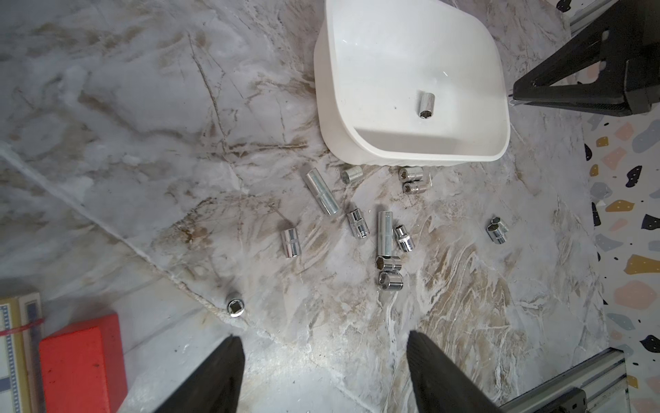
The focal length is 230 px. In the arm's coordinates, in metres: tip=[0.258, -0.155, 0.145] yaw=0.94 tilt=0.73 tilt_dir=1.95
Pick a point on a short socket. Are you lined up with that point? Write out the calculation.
Short socket: pixel (356, 220)
Spot straight below the gripper: (264, 291)
Gap right in the image ≈ 0.091 m
Gap up in the image ≈ 0.064 m
Image right, in the arm's axes = (cos(yaw), sin(yaw)) = (cos(0.94), sin(0.94)) = (0.590, 0.808)
Image up, in the arm's axes = (-sin(yaw), cos(yaw)) = (-0.808, 0.590)
Move = gap right · image right + gap up · image up = 0.091 · (0.590, 0.808) + 0.064 · (-0.808, 0.590) = (0.002, 0.111) m
Target = tip + move = (0.258, -0.155) + (0.002, 0.111) = (0.260, -0.044) m
Length of the move = √(0.002² + 0.111²) = 0.111 m
Lined up (within 0.02 m)? 0.111 ≥ 0.02, so no
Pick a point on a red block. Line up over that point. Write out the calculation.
Red block: pixel (83, 373)
Spot straight below the gripper: (264, 291)
Gap right in the image ≈ -0.114 m
Gap up in the image ≈ -0.034 m
Image right, in the arm's axes = (cos(yaw), sin(yaw)) = (cos(0.94), sin(0.94)) = (0.590, 0.808)
Image up, in the arm's axes = (-sin(yaw), cos(yaw)) = (-0.808, 0.590)
Move = gap right · image right + gap up · image up = -0.114 · (0.590, 0.808) + (-0.034) · (-0.808, 0.590) = (-0.040, -0.112) m
Target = tip + move = (0.258, -0.155) + (-0.040, -0.112) = (0.218, -0.267) m
Length of the move = √((-0.040)² + (-0.112)²) = 0.119 m
Lined up already (within 0.02 m)? 0.119 ≥ 0.02, so no
